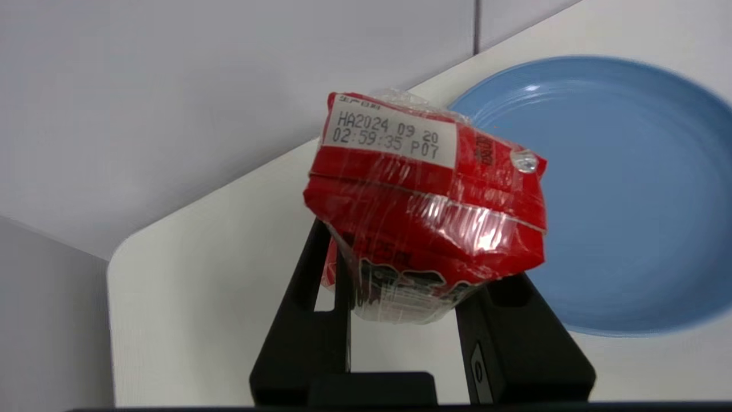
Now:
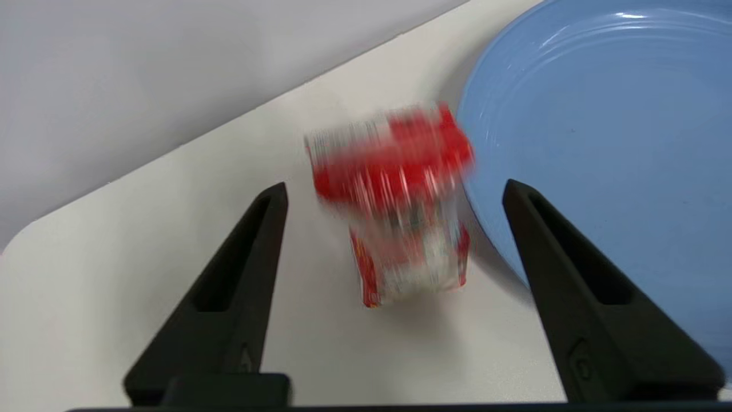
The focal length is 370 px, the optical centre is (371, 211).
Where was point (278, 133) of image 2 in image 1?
[302, 170]
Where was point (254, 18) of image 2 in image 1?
[286, 91]
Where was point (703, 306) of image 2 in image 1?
[597, 292]
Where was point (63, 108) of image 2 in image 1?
[157, 156]
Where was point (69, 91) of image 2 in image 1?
[163, 145]
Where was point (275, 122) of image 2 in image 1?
[300, 162]
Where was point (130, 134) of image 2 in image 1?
[197, 172]
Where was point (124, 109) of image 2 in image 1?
[195, 155]
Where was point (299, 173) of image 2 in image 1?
hidden
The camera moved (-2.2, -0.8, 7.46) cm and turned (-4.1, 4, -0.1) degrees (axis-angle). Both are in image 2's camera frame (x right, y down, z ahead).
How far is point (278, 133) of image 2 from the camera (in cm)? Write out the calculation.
Same point in image 1: (302, 170)
Lens distortion: small
Corrected for the turn = (302, 170) rotated by (4.1, -4, 0.1) degrees = (274, 142)
Parallax in y = 142 - 133 = 9 px, too small to triangulate
Depth by eye ≈ 23.1 cm
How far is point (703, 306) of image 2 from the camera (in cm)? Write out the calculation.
Same point in image 1: (597, 292)
Lens distortion: small
Corrected for the turn = (597, 292) rotated by (4.1, -4, 0.1) degrees = (560, 262)
Parallax in x = 560 - 703 = -143 px
Pixels from centre = 560 - 371 = 189 px
Depth = (focal length · move right - pixels from centre · move ahead) / parallax = (370 · (-2.2) - 189 · 7.46) / (-143) = (-814 - 1409.94) / (-143) = -2223.94 / (-143) = 15.6 cm
